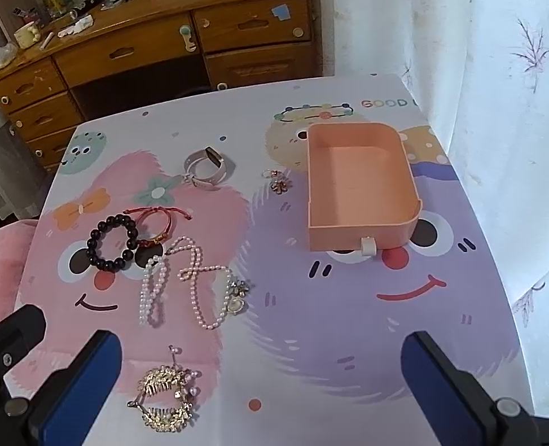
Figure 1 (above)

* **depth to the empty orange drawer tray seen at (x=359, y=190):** 45 centimeters
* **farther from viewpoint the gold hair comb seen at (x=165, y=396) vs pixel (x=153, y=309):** pixel (x=153, y=309)
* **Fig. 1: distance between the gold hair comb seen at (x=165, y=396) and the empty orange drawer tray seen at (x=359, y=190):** 35 centimeters
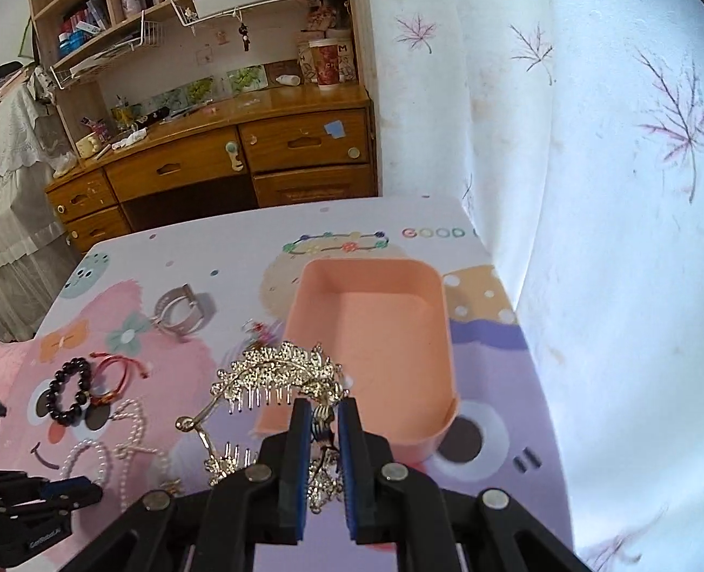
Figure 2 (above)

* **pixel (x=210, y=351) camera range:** 30 centimeters
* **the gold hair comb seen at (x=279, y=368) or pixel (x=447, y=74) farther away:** pixel (x=447, y=74)
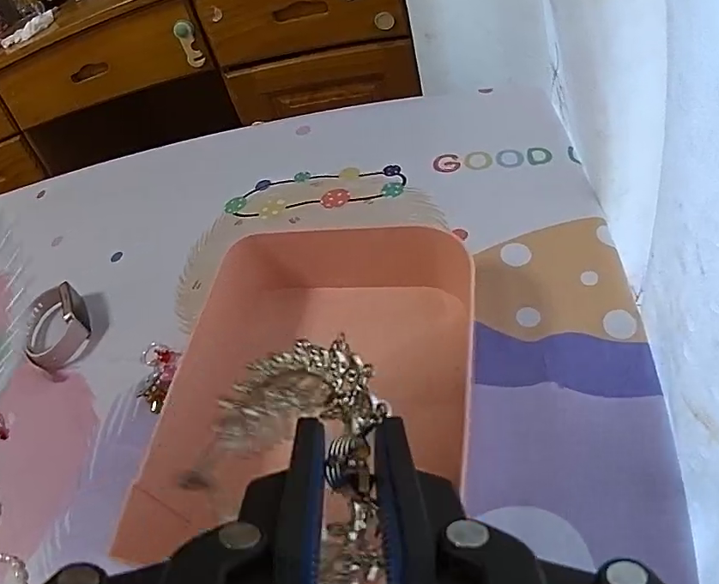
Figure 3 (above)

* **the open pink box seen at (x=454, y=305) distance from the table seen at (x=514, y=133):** 17 centimeters
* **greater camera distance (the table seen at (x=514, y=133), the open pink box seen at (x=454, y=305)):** the table
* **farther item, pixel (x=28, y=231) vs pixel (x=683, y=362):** pixel (x=28, y=231)
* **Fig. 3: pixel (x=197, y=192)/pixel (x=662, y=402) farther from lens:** pixel (x=197, y=192)
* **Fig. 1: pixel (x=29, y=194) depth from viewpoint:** 127 centimeters
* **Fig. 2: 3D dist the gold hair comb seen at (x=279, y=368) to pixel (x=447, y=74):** 47 centimeters
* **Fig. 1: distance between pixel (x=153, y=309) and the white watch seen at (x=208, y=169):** 22 centimeters
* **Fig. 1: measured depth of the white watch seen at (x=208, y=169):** 50 centimeters
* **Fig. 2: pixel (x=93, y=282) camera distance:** 42 centimeters
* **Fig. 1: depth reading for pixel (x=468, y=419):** 7 centimeters
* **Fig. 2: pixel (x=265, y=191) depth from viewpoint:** 92 centimeters
